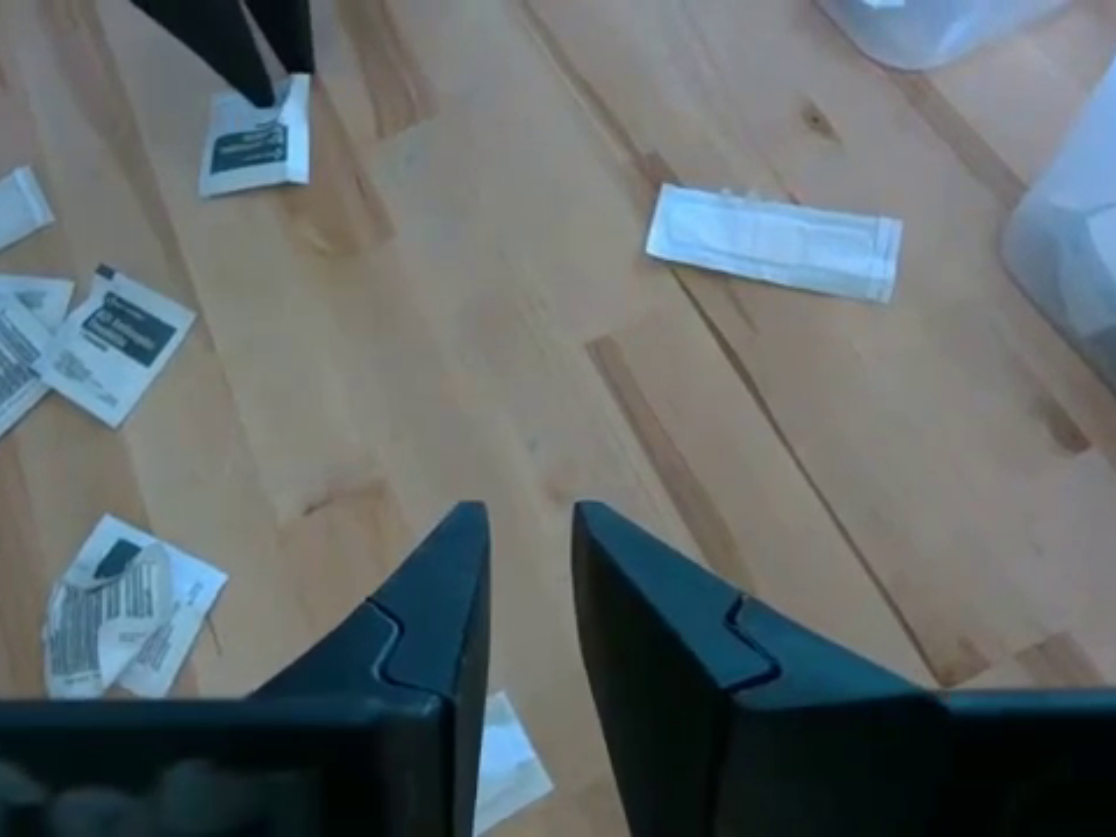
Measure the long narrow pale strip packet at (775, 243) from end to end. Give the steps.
Actual size ~ 9.0 cm
Endpoints: (652, 225), (895, 262)
Size in pixels = sqrt((895 - 652)**2 + (262 - 225)**2) = 246 px
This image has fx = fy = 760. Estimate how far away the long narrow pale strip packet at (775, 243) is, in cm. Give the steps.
Depth = focal length * actual size / size in pixels = 760 * 9.0 / 246 = 27.8 cm
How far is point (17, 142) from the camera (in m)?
0.362
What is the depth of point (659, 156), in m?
0.308
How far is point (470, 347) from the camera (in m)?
0.292
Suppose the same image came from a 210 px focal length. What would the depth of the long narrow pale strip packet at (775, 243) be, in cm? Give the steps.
Depth = focal length * actual size / size in pixels = 210 * 9.0 / 246 = 7.7 cm
